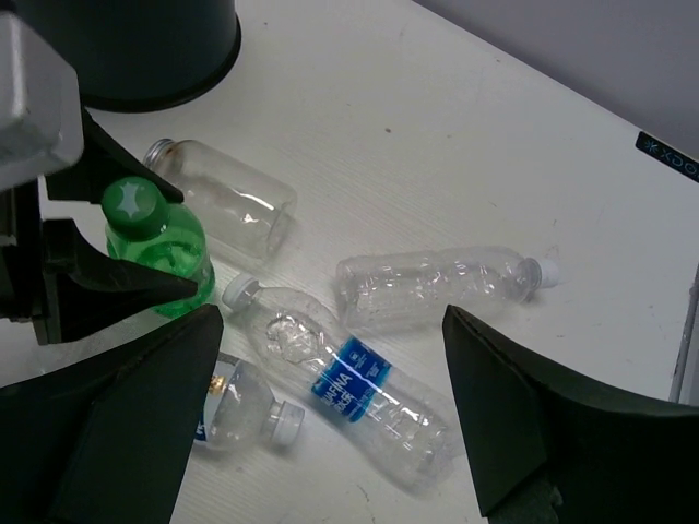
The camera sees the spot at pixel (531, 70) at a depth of 565 mm.
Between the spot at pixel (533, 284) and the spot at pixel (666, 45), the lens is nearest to the spot at pixel (533, 284).
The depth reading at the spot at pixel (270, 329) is 383 mm.
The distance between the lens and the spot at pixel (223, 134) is 452 mm.
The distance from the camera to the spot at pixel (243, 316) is 384 mm.
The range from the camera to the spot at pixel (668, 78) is 508 mm.
